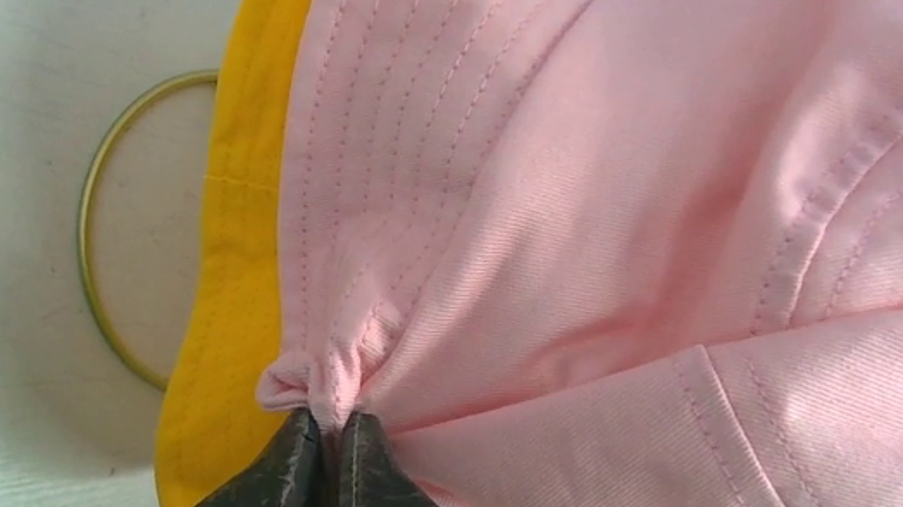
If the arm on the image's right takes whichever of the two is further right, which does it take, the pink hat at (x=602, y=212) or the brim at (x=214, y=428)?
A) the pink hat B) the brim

A

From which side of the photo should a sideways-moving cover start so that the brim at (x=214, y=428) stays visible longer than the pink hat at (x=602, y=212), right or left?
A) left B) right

B

